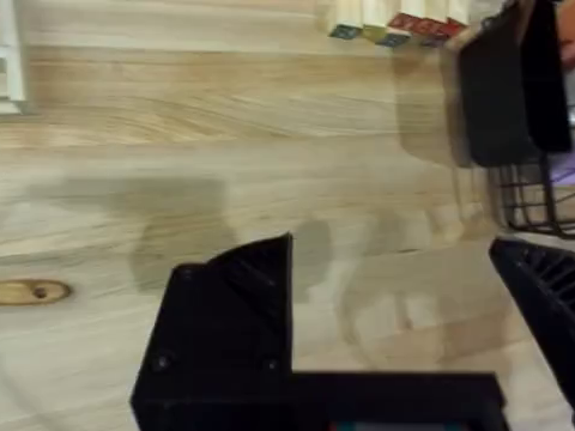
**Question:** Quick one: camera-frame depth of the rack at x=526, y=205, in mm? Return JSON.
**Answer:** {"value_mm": 560}

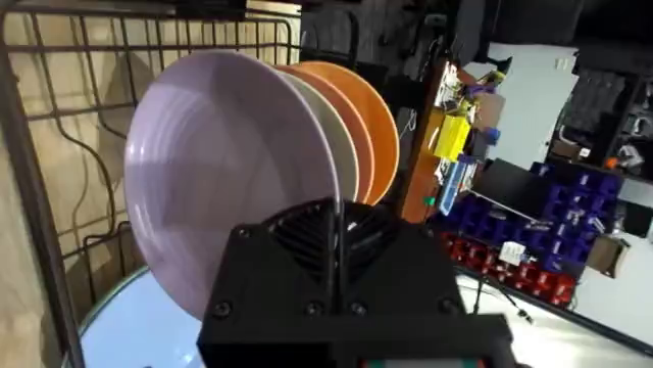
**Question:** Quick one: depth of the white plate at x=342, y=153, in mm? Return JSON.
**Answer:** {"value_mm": 317}

